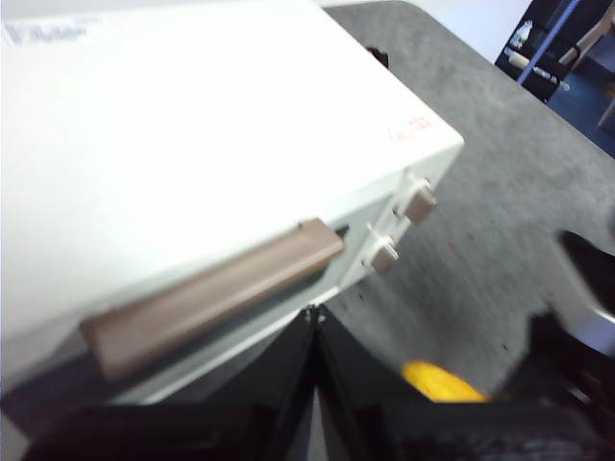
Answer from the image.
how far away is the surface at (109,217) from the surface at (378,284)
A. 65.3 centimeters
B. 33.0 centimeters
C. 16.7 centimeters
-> B. 33.0 centimeters
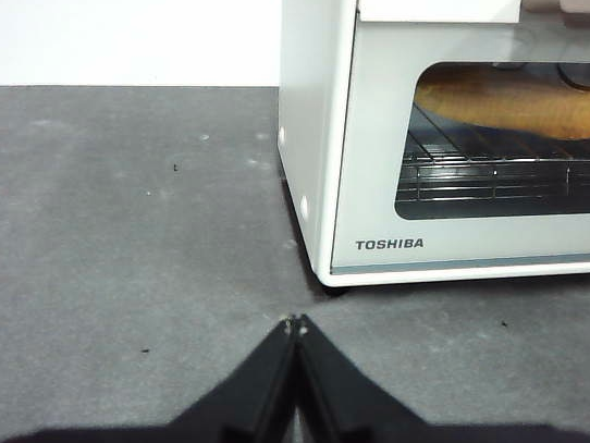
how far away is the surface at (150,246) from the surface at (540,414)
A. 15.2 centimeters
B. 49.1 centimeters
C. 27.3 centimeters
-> C. 27.3 centimeters
